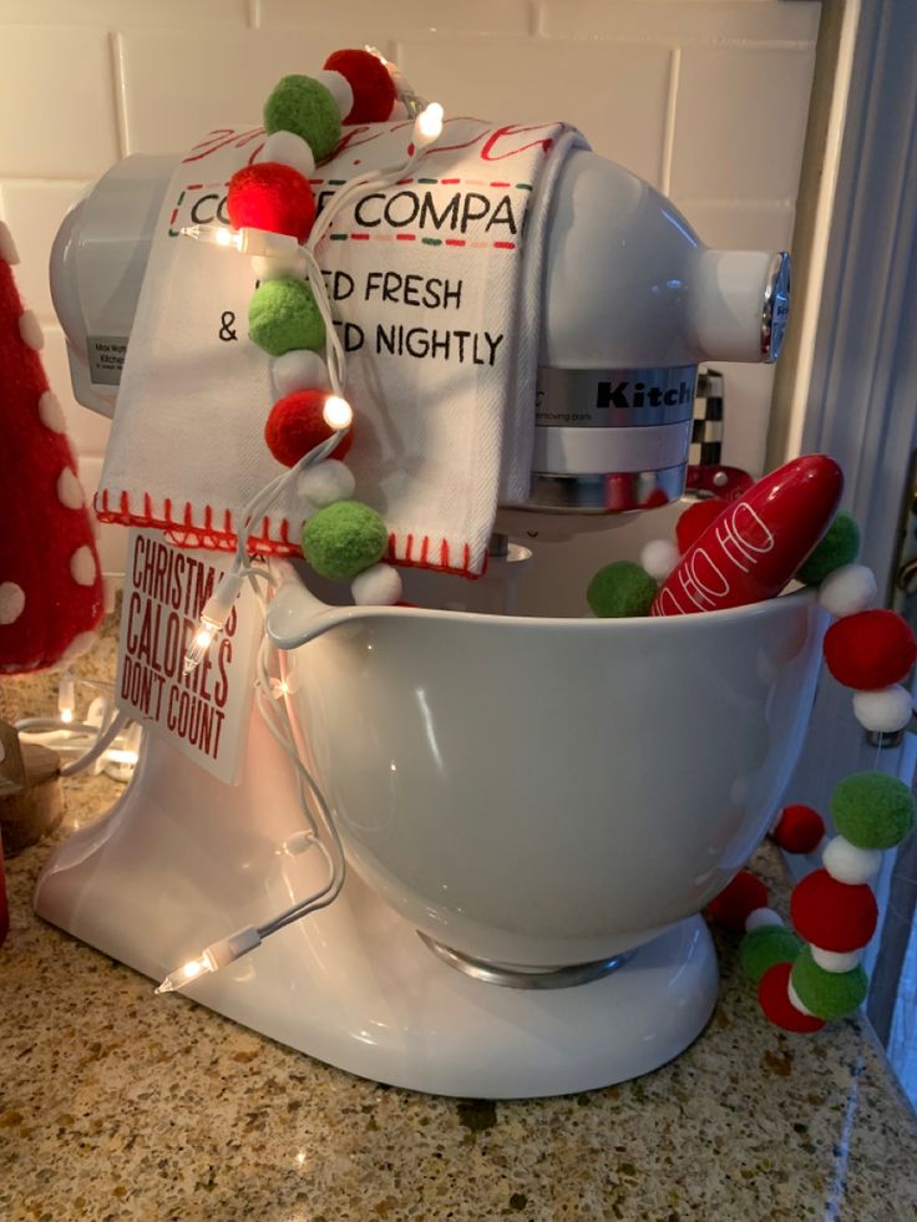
What depth would a depth sensor at the camera report for the white ceramic bowl at (548,761)? Use cm.
Approx. 52.7 centimetres.

Judging from the image, how far is the felt ball garland at (304,315) from the white ceramic bowl at (548,761)? Use cm.
Approx. 20.4 centimetres.

Is the paper gift tag or the felt ball garland at (304,315) the nearer one?
The felt ball garland.

Depth of the white dish towel from the viewer? Use cm.
Approx. 57.5 centimetres.

please estimate depth for the white stand mixer
Use cm.
Approx. 52.8 centimetres.

